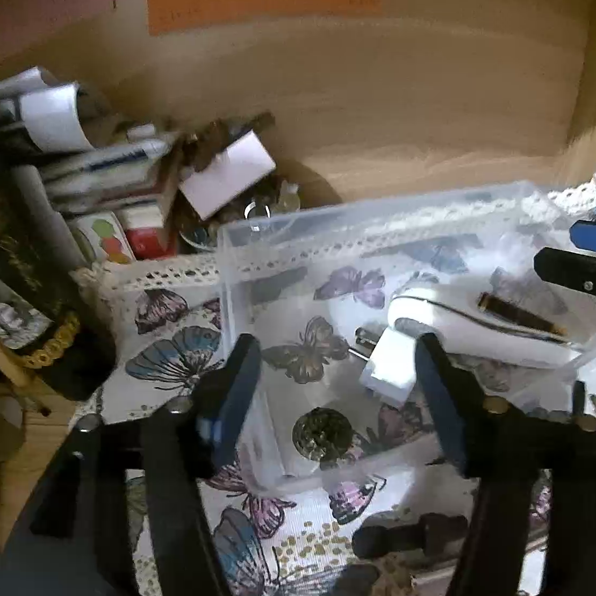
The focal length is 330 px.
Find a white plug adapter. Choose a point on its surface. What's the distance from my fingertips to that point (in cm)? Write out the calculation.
Where the fingertips would meet: pixel (338, 343), depth ≈ 13.1 cm
White plug adapter: pixel (389, 367), depth ≈ 17.1 cm
Forward = object depth - fingertip depth = 17.1 - 13.1 = 4.0 cm
Right of the fingertips ≈ 2.8 cm
Down from the fingertips ≈ 2.5 cm
Straight-line distance = √(forward² + right² + down²) = √(4.0² + 2.8² + 2.5²) = 5.5 cm
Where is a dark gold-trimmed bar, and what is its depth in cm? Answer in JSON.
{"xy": [516, 310], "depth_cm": 22.5}
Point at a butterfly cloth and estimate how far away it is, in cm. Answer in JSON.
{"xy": [166, 317], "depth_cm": 22.0}
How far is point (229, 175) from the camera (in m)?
0.236
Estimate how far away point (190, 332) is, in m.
0.214
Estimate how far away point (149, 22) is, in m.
0.192
